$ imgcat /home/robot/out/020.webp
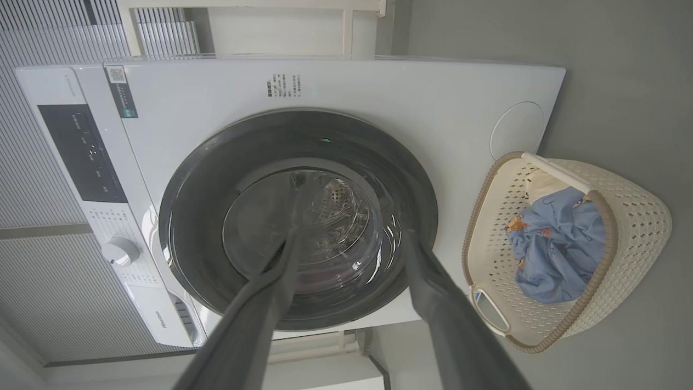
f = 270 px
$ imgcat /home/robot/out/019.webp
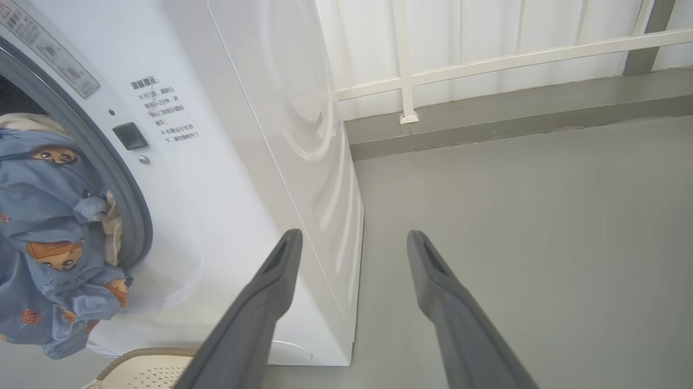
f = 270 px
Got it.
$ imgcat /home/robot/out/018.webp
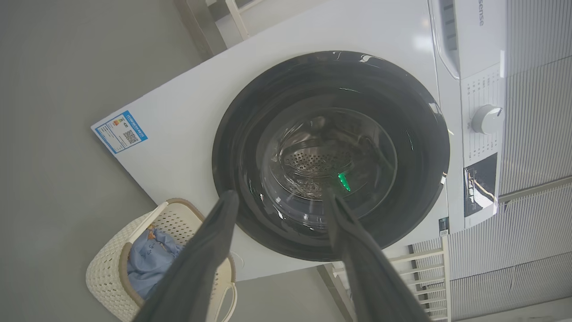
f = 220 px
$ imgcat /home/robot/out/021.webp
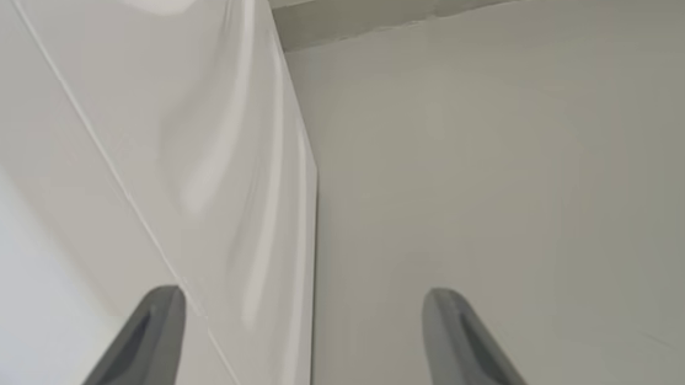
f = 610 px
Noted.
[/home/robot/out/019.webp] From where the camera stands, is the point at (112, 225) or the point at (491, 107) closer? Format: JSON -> {"value": "point at (112, 225)"}
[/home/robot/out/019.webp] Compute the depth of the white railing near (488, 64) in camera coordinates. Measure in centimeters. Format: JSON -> {"value_cm": 94.7}
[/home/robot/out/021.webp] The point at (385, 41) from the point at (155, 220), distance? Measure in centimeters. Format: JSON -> {"value_cm": 76.4}
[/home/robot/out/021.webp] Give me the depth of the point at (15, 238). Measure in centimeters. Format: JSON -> {"value_cm": 17.9}
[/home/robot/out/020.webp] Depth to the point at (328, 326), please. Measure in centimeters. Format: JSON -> {"value_cm": 58.1}
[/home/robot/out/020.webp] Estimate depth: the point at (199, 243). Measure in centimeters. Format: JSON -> {"value_cm": 45.1}
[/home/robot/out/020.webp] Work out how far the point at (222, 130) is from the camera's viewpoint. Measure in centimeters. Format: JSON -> {"value_cm": 36.6}
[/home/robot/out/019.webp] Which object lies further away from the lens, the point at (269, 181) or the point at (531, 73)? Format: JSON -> {"value": "point at (531, 73)"}
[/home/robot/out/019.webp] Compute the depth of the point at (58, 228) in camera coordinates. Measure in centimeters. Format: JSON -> {"value_cm": 27.1}
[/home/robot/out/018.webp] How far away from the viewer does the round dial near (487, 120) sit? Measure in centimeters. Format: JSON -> {"value_cm": 41.0}
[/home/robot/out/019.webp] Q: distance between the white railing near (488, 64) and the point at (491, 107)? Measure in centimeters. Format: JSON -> {"value_cm": 15.1}
